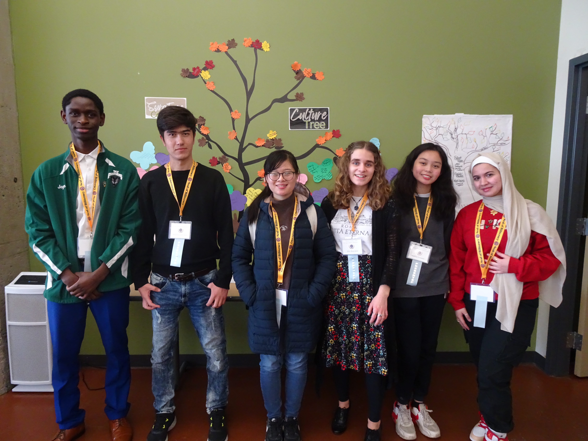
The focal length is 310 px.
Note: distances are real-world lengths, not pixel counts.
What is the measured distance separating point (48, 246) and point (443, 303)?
7.32 feet

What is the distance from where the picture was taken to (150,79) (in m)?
2.46

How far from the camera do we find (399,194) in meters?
1.83

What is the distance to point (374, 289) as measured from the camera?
68.2 inches

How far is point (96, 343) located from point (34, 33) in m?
2.52

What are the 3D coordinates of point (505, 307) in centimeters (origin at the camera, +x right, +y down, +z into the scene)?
(111, 45, 164)

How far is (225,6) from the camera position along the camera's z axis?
7.87ft

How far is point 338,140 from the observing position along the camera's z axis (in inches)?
100

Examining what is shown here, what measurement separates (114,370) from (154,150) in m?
1.59

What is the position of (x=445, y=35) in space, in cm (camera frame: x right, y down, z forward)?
(119, -146, 247)

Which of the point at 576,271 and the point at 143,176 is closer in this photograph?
the point at 143,176

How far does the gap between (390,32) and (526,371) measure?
116 inches

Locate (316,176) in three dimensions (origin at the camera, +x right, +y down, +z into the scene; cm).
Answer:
(18, -36, 256)

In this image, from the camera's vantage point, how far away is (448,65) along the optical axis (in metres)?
2.49

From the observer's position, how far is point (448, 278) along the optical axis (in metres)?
1.85

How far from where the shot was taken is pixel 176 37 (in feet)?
7.96

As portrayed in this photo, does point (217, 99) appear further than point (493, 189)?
Yes

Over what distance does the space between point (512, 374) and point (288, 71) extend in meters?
2.66

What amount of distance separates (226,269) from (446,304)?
1938 mm

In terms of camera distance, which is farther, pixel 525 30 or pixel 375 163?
pixel 525 30

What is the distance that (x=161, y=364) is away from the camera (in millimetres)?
1810
